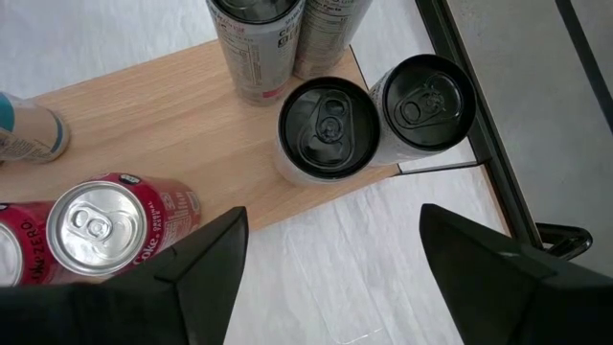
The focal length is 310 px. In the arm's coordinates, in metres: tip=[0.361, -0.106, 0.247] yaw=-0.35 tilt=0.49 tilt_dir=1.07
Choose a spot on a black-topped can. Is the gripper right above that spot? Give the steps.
Black-topped can: pixel (329, 130)
Where the gripper would land: (297, 216)
Offset right in the image ≈ 0.005 m
Offset up in the image ≈ 0.047 m
Image right, in the arm's axes = (cos(yaw), sin(yaw)) = (cos(-0.35), sin(-0.35)) = (0.939, -0.343)
Image up, in the arm's axes = (-sin(yaw), cos(yaw)) = (0.343, 0.939)
Move = offset right · image right + offset up · image up = 0.005 · (0.939, -0.343) + 0.047 · (0.343, 0.939) = (0.021, 0.042) m
New position = tip + move = (0.361, -0.106) + (0.021, 0.042) = (0.382, -0.064) m
Distance to move = √(0.021² + 0.042²) = 0.047 m
Lined up (within 0.02 m)? 0.047 ≥ 0.02, so no
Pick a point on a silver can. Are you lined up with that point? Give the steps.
Silver can: pixel (34, 135)
Where the gripper would land: (297, 216)
Offset right in the image ≈ -0.215 m
Offset up in the image ≈ 0.064 m
Image right, in the arm's axes = (cos(yaw), sin(yaw)) = (cos(-0.35), sin(-0.35)) = (0.939, -0.343)
Image up, in the arm's axes = (-sin(yaw), cos(yaw)) = (0.343, 0.939)
Move = offset right · image right + offset up · image up = -0.215 · (0.939, -0.343) + 0.064 · (0.343, 0.939) = (-0.180, 0.134) m
New position = tip + move = (0.361, -0.106) + (-0.180, 0.134) = (0.181, 0.028) m
Distance to move = √((-0.180)² + 0.134²) = 0.224 m
Lined up (within 0.02 m)? 0.224 ≥ 0.02, so no
